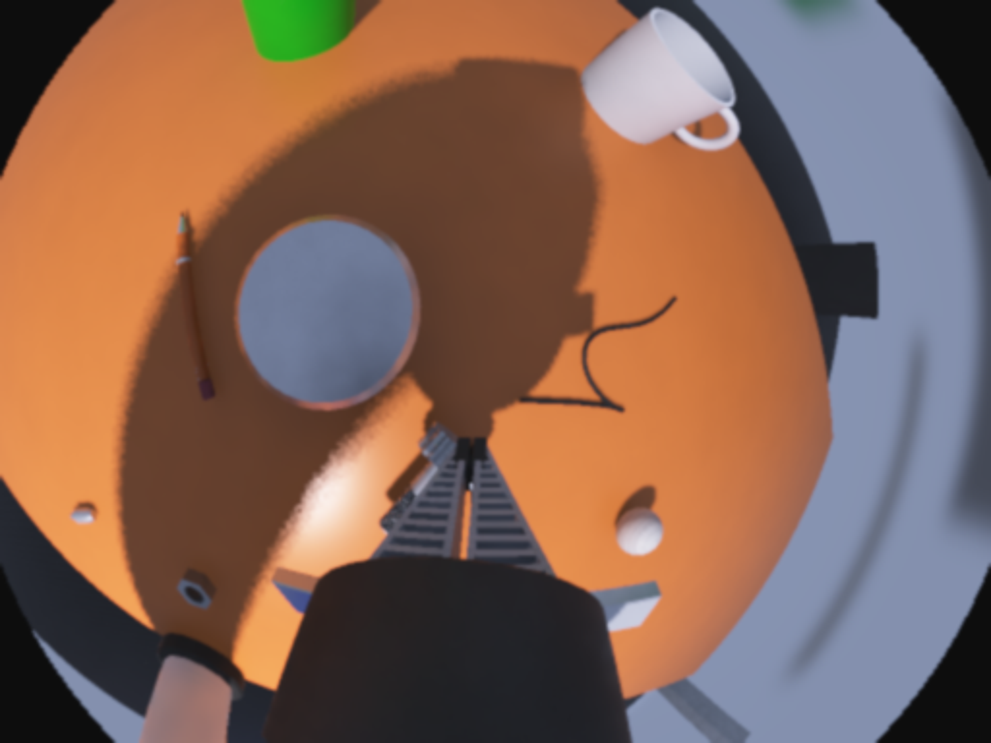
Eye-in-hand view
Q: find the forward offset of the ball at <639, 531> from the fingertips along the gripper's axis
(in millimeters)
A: Approx. 34 mm.
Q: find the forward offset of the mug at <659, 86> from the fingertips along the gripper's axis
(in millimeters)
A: Approx. 80 mm.
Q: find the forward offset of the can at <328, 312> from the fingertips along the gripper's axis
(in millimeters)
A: Approx. 5 mm.
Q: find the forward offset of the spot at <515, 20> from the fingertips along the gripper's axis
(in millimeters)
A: Approx. 133 mm.
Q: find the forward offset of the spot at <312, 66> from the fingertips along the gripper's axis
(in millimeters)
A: Approx. 66 mm.
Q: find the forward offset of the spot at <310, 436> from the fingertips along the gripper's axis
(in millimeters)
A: Approx. 15 mm.
